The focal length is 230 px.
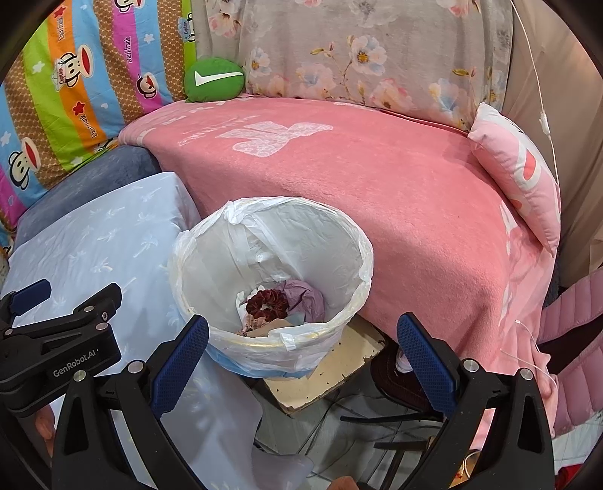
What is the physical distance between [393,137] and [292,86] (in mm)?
695

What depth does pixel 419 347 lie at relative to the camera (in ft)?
0.278

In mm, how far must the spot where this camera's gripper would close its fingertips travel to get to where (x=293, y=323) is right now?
306

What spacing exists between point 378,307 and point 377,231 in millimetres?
145

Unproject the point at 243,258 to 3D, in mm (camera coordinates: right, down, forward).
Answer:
(-105, 7, 402)

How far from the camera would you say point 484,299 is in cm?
24.5

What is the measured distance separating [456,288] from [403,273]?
8.4 cm

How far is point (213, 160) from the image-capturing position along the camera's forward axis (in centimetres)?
45.3

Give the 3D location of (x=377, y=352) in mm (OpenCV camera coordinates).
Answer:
(157, 209, 445)

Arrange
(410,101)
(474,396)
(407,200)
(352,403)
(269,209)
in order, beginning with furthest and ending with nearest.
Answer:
(352,403) > (410,101) > (269,209) > (407,200) > (474,396)

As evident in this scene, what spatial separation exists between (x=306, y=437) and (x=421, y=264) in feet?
2.588

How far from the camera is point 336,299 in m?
0.401

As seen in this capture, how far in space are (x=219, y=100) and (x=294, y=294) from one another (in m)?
1.161

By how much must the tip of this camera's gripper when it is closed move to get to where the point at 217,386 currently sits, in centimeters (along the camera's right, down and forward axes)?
(-8.6, 9.6, 6.6)

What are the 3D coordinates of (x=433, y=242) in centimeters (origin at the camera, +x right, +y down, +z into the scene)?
(17.5, -1.6, 27.9)

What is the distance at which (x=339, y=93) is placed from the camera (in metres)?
0.827

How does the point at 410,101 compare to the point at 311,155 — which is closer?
the point at 311,155

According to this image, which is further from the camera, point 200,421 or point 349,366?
point 349,366

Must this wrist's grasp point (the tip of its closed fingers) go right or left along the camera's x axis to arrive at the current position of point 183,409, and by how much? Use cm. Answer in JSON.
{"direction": "left", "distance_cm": 11.2}

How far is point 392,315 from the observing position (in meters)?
0.369

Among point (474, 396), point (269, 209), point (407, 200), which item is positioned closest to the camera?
point (474, 396)

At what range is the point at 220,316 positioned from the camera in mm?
371

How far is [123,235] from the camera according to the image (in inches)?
12.84

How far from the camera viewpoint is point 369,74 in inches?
26.91

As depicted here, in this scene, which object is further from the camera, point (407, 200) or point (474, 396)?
point (407, 200)

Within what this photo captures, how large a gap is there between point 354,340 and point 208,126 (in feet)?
2.368

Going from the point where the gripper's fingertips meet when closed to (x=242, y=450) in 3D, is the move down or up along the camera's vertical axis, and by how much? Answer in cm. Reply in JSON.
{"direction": "down", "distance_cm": 15.5}
